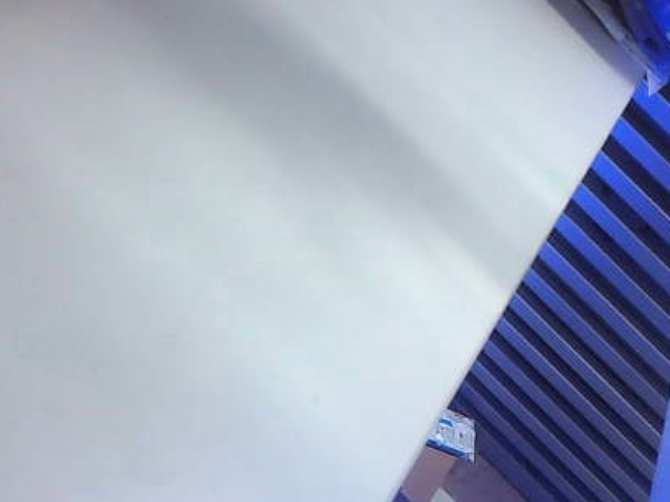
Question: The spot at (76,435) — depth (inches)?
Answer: 7.9

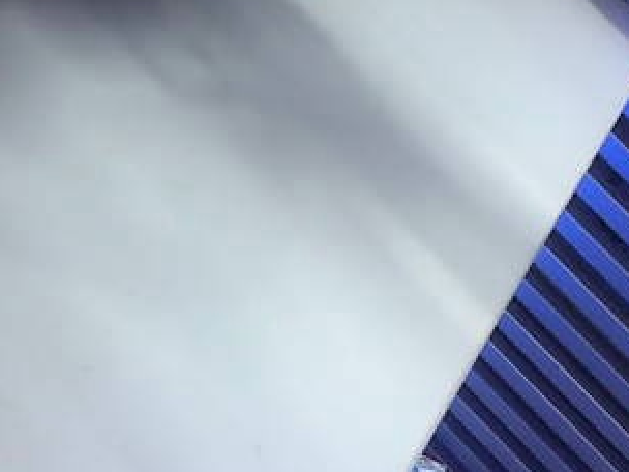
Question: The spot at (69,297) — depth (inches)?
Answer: 9.7

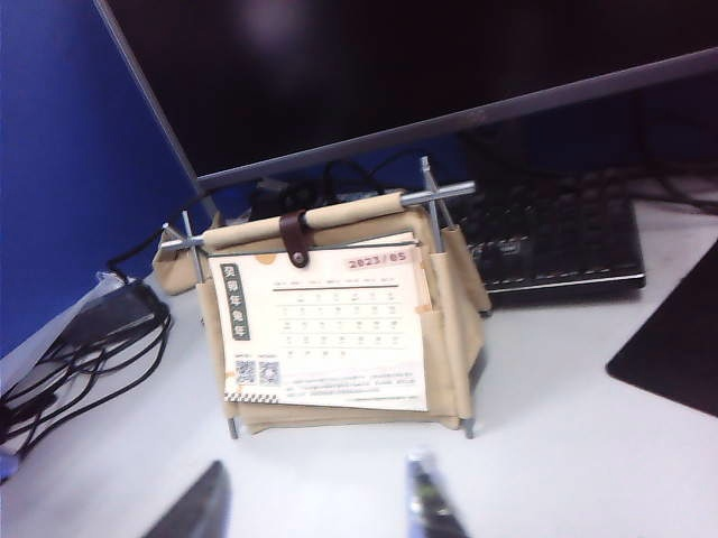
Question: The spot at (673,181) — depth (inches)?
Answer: 20.1

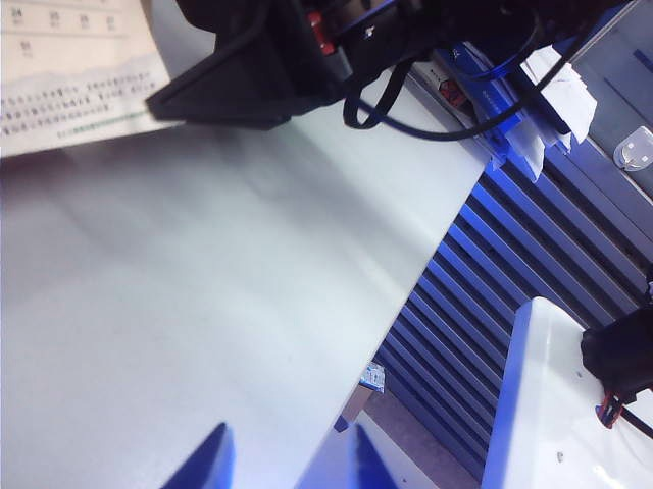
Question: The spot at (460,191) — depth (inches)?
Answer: 19.6

